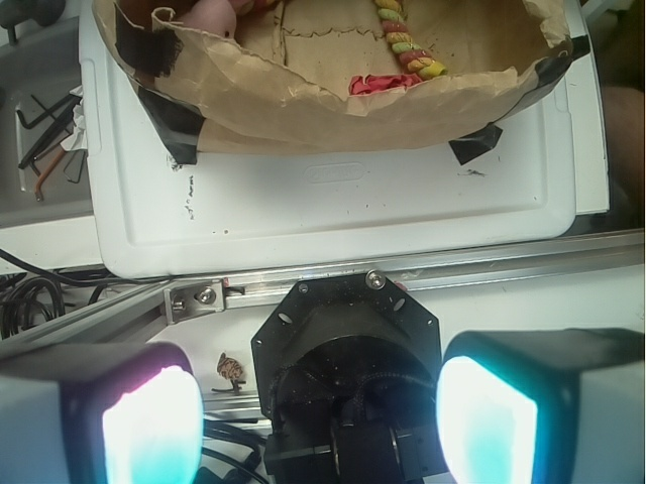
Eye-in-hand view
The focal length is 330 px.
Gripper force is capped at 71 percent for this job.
What's the distance to pixel <223, 406> from the camera position? Roughly is fine. Approximately 27 cm
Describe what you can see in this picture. An open brown paper container with black tape on it sits on a white plastic surface, with a few colorful items inside. Below it are a metal rail and a black mounting plate, and two glowing gripper fingers show at the bottom corners. Hex keys lie in a grey tray on the left, and there are black cables nearby.
depth of pixel <356, 237>
Roughly is fine. Approximately 26 cm
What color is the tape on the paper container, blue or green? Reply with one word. Black
50 cm — is the metal rail near <264, 289> closer than that to the camera? (Y/N) Y
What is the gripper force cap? 71 percent
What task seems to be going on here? The robot seems to be picking items out of a paper container or putting them into it.
